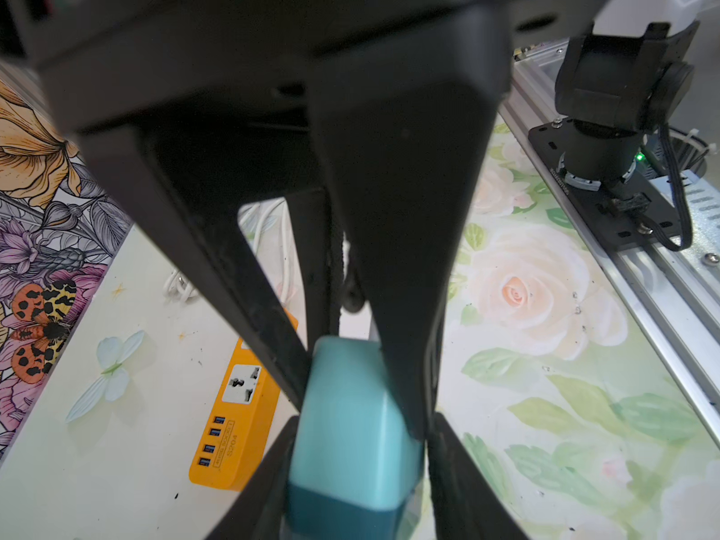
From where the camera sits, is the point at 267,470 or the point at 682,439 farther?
the point at 682,439

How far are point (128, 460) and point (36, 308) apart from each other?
32.5cm

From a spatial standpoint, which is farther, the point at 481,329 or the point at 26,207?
the point at 26,207

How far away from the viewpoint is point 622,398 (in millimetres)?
227

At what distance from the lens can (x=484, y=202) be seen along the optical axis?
37.1 cm

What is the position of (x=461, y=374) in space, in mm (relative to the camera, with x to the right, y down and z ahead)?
(92, 88, 274)

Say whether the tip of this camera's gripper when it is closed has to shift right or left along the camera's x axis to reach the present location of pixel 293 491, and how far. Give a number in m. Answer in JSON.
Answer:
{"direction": "left", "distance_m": 0.019}

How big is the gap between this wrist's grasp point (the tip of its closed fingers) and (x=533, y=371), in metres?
0.22

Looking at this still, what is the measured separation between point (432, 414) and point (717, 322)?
12.08 inches

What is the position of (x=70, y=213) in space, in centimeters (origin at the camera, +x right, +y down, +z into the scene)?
(-52.4, -9.6, 56.5)

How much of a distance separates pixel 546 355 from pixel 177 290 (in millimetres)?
468

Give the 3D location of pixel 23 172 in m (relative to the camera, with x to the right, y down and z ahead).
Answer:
(-0.549, -0.150, 0.508)

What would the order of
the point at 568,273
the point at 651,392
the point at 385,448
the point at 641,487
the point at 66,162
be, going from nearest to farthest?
the point at 385,448, the point at 641,487, the point at 651,392, the point at 568,273, the point at 66,162

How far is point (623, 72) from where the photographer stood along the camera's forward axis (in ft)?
0.73

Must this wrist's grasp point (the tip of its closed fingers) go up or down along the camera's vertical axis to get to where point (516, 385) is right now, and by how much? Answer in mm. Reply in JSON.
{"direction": "down", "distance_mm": 44}

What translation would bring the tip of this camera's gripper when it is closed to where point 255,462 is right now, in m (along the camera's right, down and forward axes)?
(-0.098, 0.115, 0.186)

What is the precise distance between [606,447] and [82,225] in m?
0.81

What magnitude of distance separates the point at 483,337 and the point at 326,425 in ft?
0.80

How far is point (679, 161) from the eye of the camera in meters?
0.32

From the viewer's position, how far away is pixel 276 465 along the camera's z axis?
75mm

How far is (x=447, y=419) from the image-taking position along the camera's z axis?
10.19 inches

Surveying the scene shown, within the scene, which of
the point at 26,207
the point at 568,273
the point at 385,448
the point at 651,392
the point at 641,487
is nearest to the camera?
the point at 385,448

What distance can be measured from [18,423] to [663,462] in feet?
2.40

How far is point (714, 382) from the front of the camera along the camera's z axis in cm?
21.6

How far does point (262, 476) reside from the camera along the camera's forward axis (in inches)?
2.84

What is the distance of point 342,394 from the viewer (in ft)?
0.25

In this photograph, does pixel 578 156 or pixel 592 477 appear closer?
pixel 592 477
